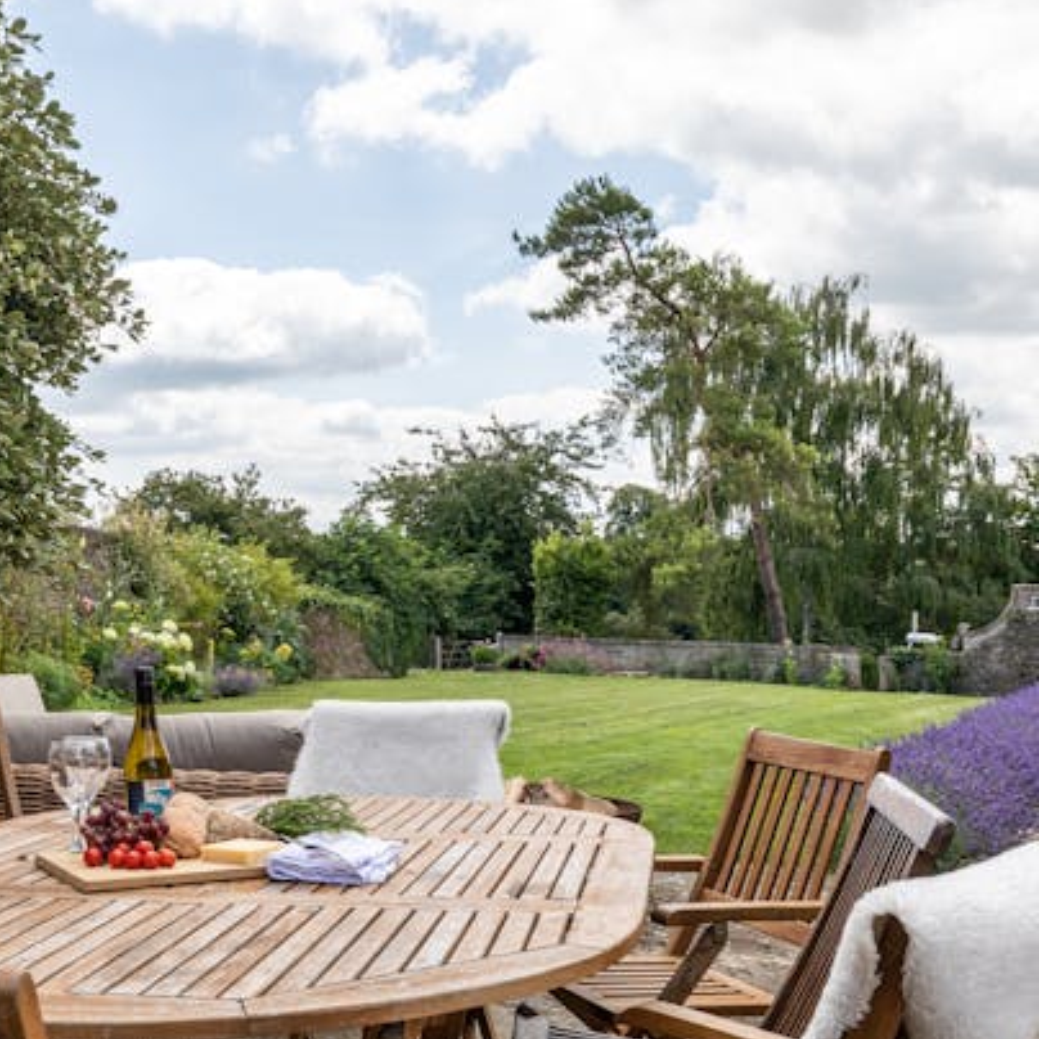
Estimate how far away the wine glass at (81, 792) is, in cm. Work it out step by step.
Endpoints: (81, 735), (81, 851)
Physical size ≈ 23.4 cm
Size in the image = 851 - 735 = 116 px
Focal length ≈ 1410 px
Depth = focal length · physical size / size in the image = 1410 · 23.4 / 116 = 284.4 cm
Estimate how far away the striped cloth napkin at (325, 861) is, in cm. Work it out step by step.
Endpoints: (268, 858), (400, 858)
Physical size ≈ 24.7 cm
Size in the image = 400 - 268 = 132 px
Depth = focal length · physical size / size in the image = 1410 · 24.7 / 132 = 263.8 cm
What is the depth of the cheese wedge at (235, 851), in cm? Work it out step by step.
Endpoints: (200, 849), (277, 849)
Physical size ≈ 14.7 cm
Size in the image = 277 - 200 = 77 px
Depth = focal length · physical size / size in the image = 1410 · 14.7 / 77 = 269.2 cm
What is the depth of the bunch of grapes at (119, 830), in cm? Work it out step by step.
Endpoints: (85, 819), (166, 845)
Physical size ≈ 16.0 cm
Size in the image = √((166 - 85)² + (845 - 819)²) = 85 px
Depth = focal length · physical size / size in the image = 1410 · 16.0 / 85 = 265.4 cm
